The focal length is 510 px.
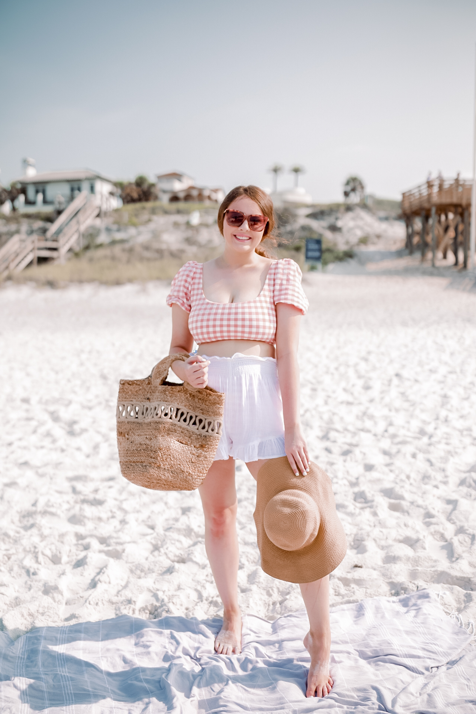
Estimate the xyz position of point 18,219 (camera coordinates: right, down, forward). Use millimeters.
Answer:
(-14778, -9231, 34406)

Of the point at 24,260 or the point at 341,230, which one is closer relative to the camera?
the point at 24,260

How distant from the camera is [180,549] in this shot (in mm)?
3219

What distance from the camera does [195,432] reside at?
1.91 m

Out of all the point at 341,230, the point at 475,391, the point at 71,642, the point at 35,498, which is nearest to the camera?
the point at 71,642

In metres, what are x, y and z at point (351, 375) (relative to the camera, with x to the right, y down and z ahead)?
(1.57, 0.26, 7.09)

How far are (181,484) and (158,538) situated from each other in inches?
64.9

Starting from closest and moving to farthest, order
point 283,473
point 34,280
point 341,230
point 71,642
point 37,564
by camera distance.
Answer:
1. point 283,473
2. point 71,642
3. point 37,564
4. point 34,280
5. point 341,230

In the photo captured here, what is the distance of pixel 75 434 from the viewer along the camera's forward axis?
5.21 m

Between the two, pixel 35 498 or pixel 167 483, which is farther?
pixel 35 498

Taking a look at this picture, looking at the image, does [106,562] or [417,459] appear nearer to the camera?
[106,562]

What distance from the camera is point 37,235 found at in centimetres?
2214

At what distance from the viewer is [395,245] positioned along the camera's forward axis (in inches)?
1185

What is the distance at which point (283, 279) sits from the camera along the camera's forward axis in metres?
2.02

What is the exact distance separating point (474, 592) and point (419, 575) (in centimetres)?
29

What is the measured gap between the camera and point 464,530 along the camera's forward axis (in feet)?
10.5

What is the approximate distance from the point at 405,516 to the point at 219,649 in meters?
1.68

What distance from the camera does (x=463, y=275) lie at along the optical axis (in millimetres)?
19859

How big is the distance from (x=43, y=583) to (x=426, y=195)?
2284 cm

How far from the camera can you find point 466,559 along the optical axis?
2.88m

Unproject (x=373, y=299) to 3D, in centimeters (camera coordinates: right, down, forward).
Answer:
(433, -183, 1631)

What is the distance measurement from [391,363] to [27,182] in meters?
44.9

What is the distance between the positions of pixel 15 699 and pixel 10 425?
3.87 m
